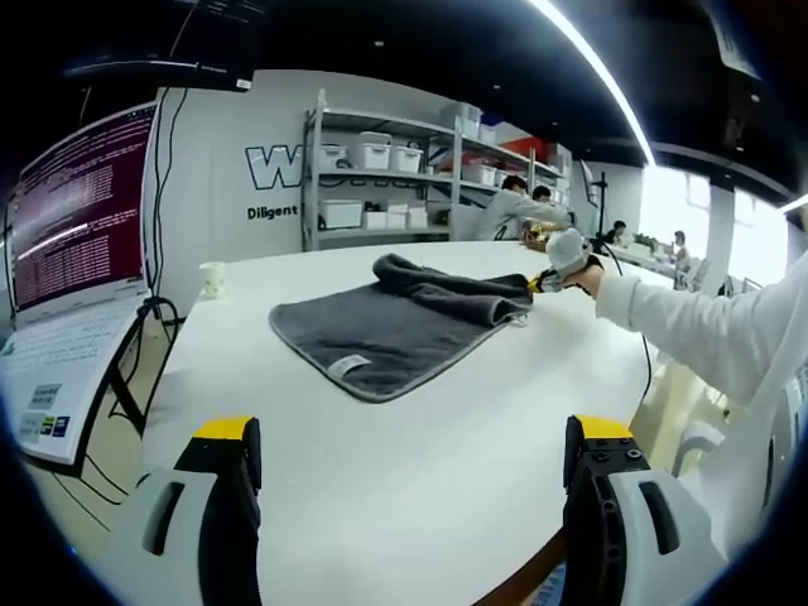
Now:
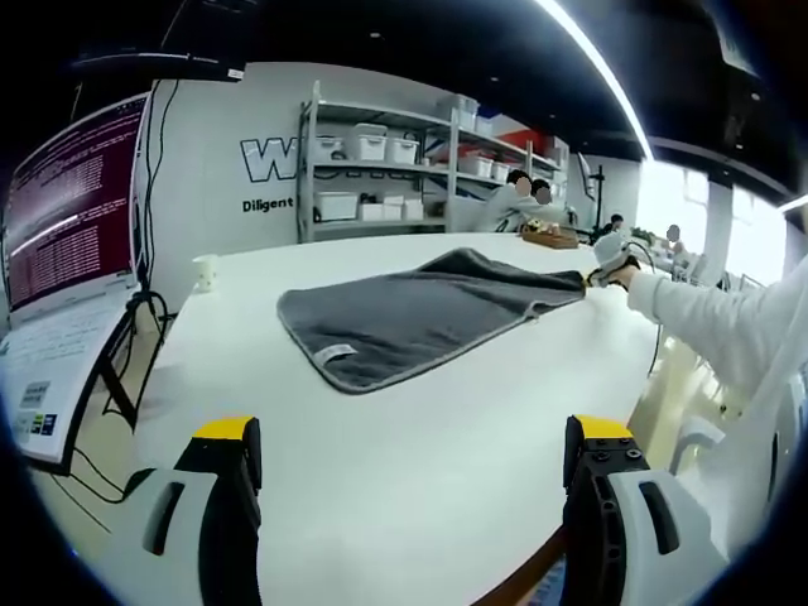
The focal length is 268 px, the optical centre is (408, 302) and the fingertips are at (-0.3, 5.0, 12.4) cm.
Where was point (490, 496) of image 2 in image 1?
[492, 498]
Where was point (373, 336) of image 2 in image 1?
[379, 344]
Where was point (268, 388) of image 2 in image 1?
[274, 395]
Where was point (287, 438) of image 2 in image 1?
[293, 444]
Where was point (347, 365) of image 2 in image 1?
[355, 373]
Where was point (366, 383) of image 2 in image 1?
[386, 389]
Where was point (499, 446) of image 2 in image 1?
[501, 448]
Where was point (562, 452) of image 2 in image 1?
[562, 453]
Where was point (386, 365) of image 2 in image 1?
[403, 371]
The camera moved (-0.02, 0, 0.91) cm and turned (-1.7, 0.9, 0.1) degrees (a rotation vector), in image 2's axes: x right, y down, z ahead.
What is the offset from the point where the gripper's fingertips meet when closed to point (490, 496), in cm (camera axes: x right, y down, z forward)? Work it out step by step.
Match in image 1: (492, 498)
Lens distortion: significant, but it mostly cancels in the depth
Without the rotation = (492, 498) rotated by (1.7, -0.9, -0.1) degrees = (486, 485)
Disparity in y = 485 − 496 = -11 px
Pixels from centre = 485 − 302 = 183 px
Depth = (focal length × move down − pixels from centre × move ahead) / disparity = (268 × 0 − 183 × 0.91) / (-11) = (0 − 166.53) / (-11) = -166.53 / (-11) = 15.1 cm
Right of the camera ≈ 6.0 cm
Down from the camera ≈ 14.2 cm
Offset = (right, down, depth) − fingertips = (6.0, 14.2, 15.1) − (-0.3, 5.0, 12.4) = (6.3, 9.2, 2.7) cm
Is that point where the fingertips would close? no
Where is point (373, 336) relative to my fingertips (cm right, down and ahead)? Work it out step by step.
Match in image 1: (379, 344)
Lens distortion: small
Without the rotation = (379, 344) rotated by (1.7, -0.9, -0.1) degrees = (375, 336)
Disparity in x = 375 − 373 = 2 px, too small to triangulate
Depth ≈ 37.7 cm
Right of the camera ≈ -5.1 cm
Down from the camera ≈ 4.8 cm
Offset = (right, down, depth) − fingertips = (-5.1, 4.8, 37.7) − (-0.3, 5.0, 12.4) = (-4.8, -0.2, 25.3) cm
Is that point where the fingertips would close? no
